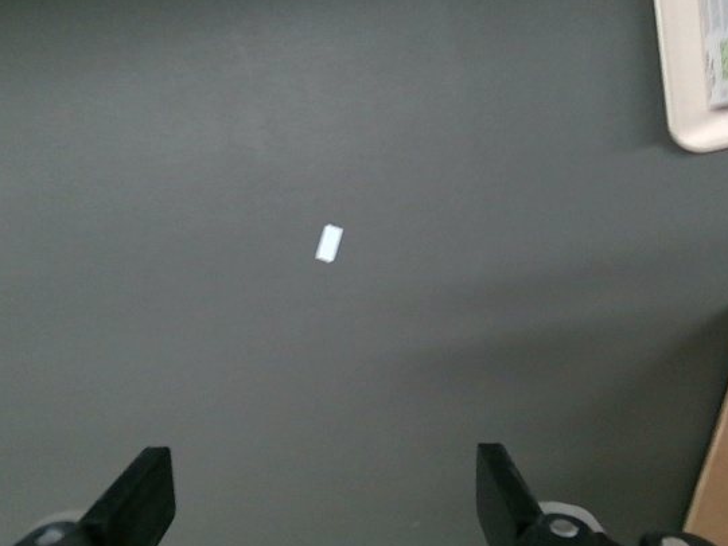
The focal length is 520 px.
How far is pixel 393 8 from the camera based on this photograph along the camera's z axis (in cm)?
51.3

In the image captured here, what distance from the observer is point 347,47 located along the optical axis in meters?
0.524

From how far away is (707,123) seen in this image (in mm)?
513

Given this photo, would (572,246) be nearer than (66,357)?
Yes

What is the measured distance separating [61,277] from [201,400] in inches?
8.42

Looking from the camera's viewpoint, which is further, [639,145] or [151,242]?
[151,242]

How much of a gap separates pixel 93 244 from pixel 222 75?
0.780 feet

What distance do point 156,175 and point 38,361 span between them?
275mm

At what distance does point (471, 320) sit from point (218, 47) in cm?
39.0

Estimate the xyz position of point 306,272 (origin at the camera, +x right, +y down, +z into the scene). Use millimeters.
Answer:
(-64, -1, 573)

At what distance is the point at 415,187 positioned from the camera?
54.7 cm

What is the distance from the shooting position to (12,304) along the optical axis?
60.6 cm

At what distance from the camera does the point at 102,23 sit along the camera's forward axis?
1.756 feet

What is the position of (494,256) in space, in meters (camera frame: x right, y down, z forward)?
(0.138, -0.018, 0.555)

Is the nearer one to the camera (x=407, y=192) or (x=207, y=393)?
(x=407, y=192)

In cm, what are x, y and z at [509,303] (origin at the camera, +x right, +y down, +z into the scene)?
(15.7, 3.3, 56.5)

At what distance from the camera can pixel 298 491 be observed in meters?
0.629

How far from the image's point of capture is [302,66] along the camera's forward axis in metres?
0.530

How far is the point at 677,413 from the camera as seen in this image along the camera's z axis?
0.576 m

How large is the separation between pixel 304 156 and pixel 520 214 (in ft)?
0.762

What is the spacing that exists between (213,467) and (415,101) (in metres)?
0.485
